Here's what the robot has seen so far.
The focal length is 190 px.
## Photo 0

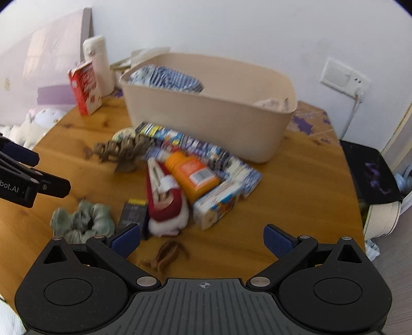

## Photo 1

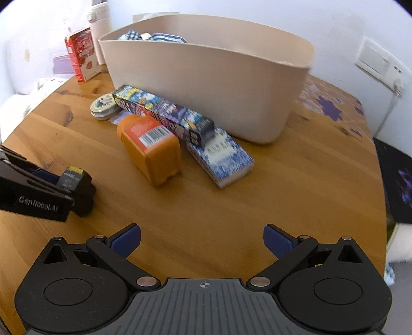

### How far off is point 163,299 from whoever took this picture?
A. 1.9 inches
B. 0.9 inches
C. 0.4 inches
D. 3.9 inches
A.

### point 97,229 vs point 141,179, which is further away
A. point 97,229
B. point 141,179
B.

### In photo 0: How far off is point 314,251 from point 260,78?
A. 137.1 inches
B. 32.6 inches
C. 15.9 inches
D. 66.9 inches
C.

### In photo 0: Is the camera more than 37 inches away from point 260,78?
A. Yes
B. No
B.

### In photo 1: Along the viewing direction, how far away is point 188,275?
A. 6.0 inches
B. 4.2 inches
A.

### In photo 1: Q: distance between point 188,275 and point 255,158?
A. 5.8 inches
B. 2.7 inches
A.

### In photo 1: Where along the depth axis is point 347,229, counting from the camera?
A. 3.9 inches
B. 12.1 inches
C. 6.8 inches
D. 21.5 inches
C.

